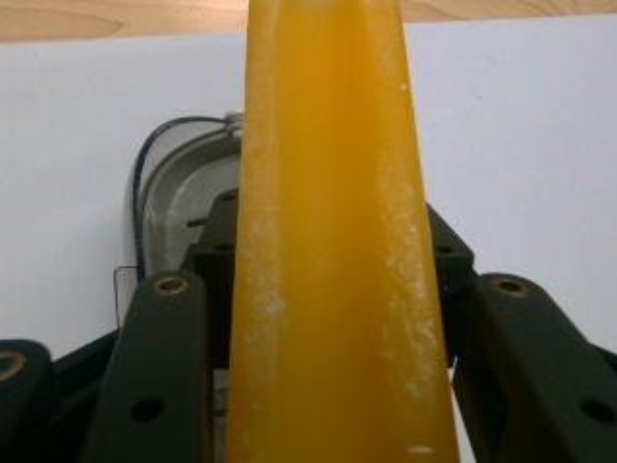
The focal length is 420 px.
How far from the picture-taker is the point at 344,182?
7.9cm

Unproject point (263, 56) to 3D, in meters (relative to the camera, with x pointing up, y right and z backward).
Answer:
(0.037, -0.010, -0.087)

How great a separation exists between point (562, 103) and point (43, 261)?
28.5 cm

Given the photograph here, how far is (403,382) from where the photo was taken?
6.8 centimetres

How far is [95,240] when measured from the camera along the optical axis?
6.25 inches

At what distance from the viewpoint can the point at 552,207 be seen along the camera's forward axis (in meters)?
0.227

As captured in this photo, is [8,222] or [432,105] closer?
[8,222]

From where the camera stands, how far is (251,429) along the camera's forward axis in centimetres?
6.4

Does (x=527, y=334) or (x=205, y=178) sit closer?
(x=527, y=334)

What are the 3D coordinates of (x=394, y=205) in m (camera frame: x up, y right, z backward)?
(0.005, 0.016, -0.078)

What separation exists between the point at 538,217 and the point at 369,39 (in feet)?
0.569

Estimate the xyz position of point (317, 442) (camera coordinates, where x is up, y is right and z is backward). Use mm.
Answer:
(-32, 1, -64)

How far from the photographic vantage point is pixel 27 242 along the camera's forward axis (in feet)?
0.498

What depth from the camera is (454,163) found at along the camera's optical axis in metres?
0.220

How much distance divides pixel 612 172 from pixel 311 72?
0.235 metres

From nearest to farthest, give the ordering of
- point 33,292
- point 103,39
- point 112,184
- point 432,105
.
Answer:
point 33,292 → point 112,184 → point 103,39 → point 432,105

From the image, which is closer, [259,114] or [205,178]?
[259,114]

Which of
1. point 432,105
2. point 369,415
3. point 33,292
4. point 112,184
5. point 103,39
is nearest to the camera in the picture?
point 369,415

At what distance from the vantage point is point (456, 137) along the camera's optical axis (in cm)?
22.5

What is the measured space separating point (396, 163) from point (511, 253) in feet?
0.513

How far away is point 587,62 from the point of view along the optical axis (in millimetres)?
273

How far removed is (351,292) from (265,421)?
0.082ft

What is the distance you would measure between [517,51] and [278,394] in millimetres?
271
